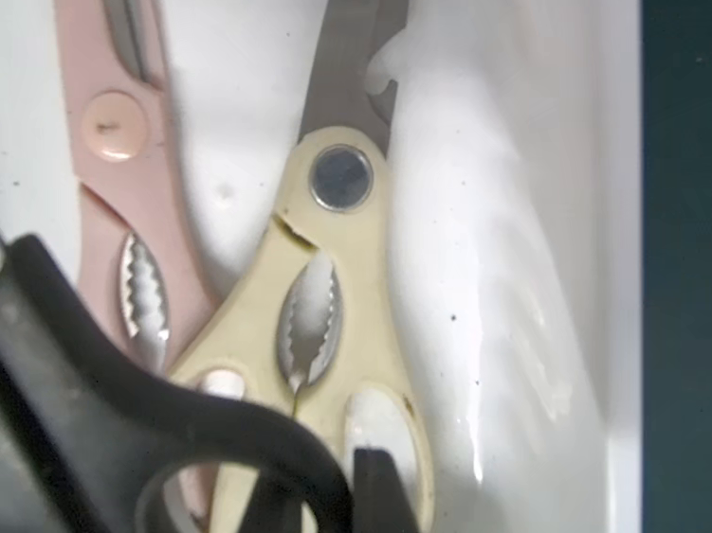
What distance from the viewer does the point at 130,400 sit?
0.082 m

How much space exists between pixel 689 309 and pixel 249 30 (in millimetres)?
133

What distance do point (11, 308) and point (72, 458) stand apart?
0.79 inches

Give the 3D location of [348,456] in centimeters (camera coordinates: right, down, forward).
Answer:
(-0.3, 4.4, 17.5)

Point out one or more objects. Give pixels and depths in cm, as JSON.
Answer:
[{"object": "cream shears", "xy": [347, 211], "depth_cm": 15.6}, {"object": "pink shears", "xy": [109, 54], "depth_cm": 14.4}]

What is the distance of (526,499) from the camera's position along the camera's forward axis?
184mm

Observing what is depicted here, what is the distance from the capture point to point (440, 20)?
0.152 metres

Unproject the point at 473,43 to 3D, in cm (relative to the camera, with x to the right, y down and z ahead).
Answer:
(2.9, -5.2, 15.4)

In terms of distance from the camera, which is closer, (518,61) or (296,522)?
(296,522)

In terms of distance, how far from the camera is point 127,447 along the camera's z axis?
8.3 centimetres

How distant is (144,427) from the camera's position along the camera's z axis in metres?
0.082

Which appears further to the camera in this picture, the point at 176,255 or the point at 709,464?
the point at 709,464

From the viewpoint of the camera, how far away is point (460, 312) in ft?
0.575

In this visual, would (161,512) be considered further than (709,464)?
No

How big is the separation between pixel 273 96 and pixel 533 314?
0.082 m

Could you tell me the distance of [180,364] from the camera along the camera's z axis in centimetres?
16.8

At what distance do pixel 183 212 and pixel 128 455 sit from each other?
88 mm

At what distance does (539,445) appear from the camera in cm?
17.9
